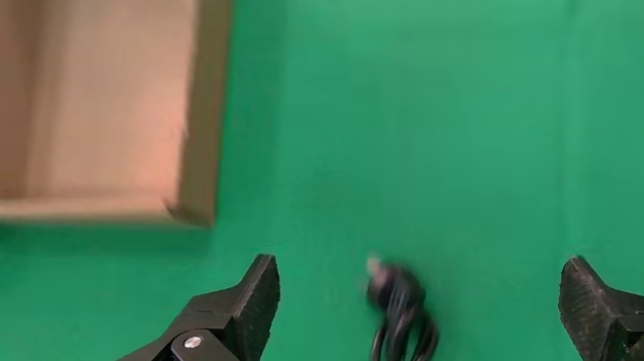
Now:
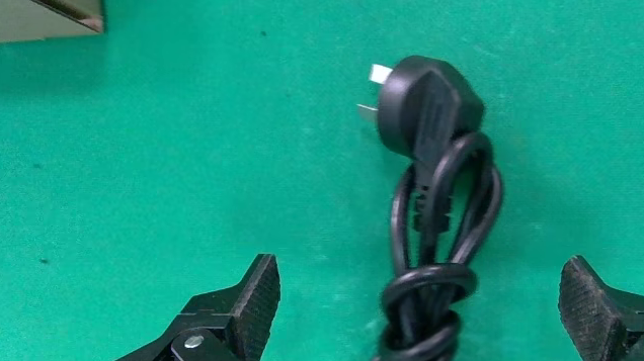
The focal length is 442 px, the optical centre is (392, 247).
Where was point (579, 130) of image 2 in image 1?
[501, 302]
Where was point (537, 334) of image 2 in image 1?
out of view
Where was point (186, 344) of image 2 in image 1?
on the gripper
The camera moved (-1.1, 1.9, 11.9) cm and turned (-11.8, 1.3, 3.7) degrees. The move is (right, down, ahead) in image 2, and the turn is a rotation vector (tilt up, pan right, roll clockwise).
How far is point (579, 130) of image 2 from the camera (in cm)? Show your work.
Match in image 1: (501, 302)
Lens distortion: small
Corrected for the turn = (501, 302) rotated by (11.8, -1.3, -3.7) degrees = (490, 204)
Parallax in x = 490 - 579 = -89 px
Pixels from centre = 490 - 392 = 98 px
Depth = (focal length · move right - pixels from centre · move ahead) / parallax = (442 · (-1.1) - 98 · 11.9) / (-89) = (-486.2 - 1166.2) / (-89) = -1652.4 / (-89) = 18.6 cm
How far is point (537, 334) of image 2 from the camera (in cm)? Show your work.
Match in image 1: out of view, so can't triangulate
Depth ≈ 19.5 cm
